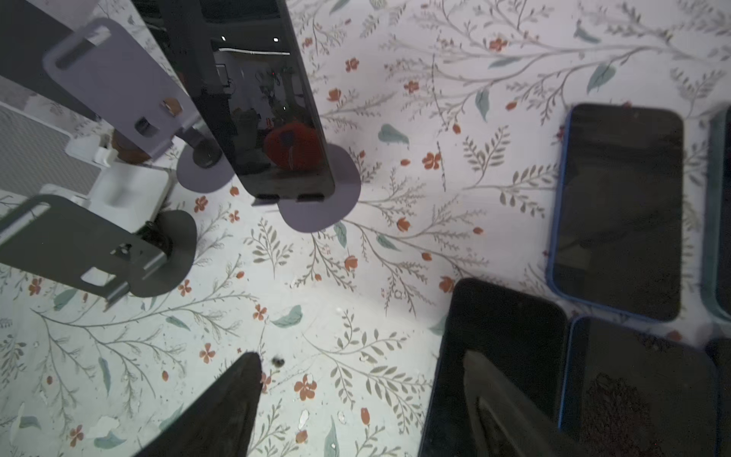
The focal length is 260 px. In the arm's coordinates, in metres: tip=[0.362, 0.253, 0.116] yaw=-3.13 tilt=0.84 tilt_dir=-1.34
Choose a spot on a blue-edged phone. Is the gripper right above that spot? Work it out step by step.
Blue-edged phone: pixel (621, 210)
Where the gripper would land: (394, 343)
Offset right in the image: about 0.164 m
Offset up in the image: about 0.081 m
Image right, in the arm's axes = (cos(yaw), sin(yaw)) = (cos(-3.13), sin(-3.13)) = (-1.000, -0.012)
Image up, in the arm's axes = (-sin(yaw), cos(yaw)) = (0.012, -1.000)
Move = offset right * image right + offset up * image up = 0.164 * (-1.000, -0.012) + 0.081 * (0.012, -1.000) = (-0.163, -0.083) m
New position = tip + move = (0.362, 0.253) + (-0.163, -0.083) = (0.199, 0.170) m
Length of the move = sqrt((-0.163)^2 + (-0.083)^2) = 0.183 m
Lined up (within 0.02 m)? 0.183 >= 0.02, so no
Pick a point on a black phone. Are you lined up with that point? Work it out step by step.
Black phone: pixel (510, 324)
Where the gripper would land: (394, 343)
Offset right in the image: about 0.080 m
Offset up in the image: about 0.012 m
Image right, in the arm's axes = (cos(yaw), sin(yaw)) = (cos(-3.13), sin(-3.13)) = (-1.000, -0.012)
Image up, in the arm's axes = (-sin(yaw), cos(yaw)) = (0.012, -1.000)
Move = offset right * image right + offset up * image up = 0.080 * (-1.000, -0.012) + 0.012 * (0.012, -1.000) = (-0.080, -0.013) m
New position = tip + move = (0.362, 0.253) + (-0.080, -0.013) = (0.282, 0.240) m
Length of the move = sqrt((-0.080)^2 + (-0.013)^2) = 0.081 m
Lined up (within 0.02 m)? 0.081 >= 0.02, so no
